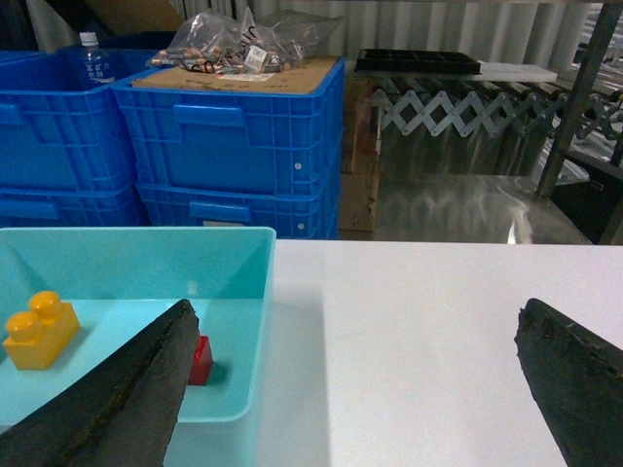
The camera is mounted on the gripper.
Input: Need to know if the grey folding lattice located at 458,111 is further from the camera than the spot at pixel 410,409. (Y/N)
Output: Y
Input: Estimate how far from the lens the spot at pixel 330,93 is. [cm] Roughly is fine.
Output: Somewhere near 66 centimeters.
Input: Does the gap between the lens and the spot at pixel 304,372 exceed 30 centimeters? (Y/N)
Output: Y
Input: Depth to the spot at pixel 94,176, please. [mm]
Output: Approximately 617 millimeters.
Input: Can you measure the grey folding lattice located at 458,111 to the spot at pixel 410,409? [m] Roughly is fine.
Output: The distance is about 1.29 meters.
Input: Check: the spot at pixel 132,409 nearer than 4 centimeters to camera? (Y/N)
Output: N
